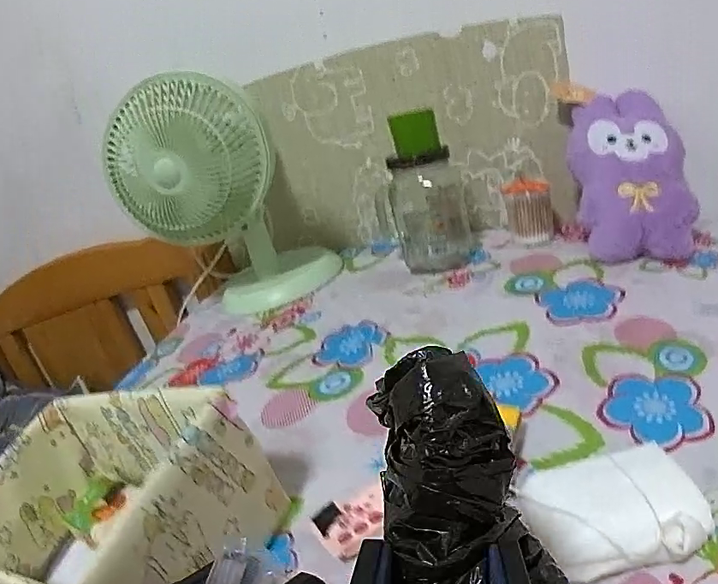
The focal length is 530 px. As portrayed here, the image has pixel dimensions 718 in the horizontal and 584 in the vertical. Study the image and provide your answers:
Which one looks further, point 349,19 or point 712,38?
point 349,19

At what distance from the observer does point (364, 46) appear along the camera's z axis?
0.657 metres

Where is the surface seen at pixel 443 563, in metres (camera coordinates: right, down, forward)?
(0.018, 0.058, 0.102)

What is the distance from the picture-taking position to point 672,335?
0.373m

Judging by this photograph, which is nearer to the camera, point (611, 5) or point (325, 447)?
point (325, 447)

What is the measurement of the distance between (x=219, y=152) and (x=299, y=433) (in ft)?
1.047

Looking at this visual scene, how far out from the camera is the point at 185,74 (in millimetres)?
520

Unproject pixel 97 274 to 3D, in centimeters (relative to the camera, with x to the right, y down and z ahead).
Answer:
(-51.1, -6.0, 94.7)

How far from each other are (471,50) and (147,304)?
0.697 m

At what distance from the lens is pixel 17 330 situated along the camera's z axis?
1.138m

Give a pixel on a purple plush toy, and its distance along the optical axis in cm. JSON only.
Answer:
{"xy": [634, 179], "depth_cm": 49.7}

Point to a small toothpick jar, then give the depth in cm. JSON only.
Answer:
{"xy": [527, 209], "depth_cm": 59.9}

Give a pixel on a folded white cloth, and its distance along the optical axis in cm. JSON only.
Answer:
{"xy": [621, 513], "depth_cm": 20.8}

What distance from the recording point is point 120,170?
582 millimetres

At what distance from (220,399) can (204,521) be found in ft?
0.218

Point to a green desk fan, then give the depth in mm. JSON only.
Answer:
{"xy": [193, 179], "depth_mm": 558}

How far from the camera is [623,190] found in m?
0.501

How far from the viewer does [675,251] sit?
48.3cm

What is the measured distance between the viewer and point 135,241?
885 millimetres

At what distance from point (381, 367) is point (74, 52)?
32.25 inches

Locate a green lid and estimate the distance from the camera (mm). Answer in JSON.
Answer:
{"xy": [413, 134], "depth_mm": 561}

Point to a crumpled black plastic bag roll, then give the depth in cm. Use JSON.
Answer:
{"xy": [446, 461], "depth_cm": 11.2}

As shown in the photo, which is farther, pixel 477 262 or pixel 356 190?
pixel 356 190
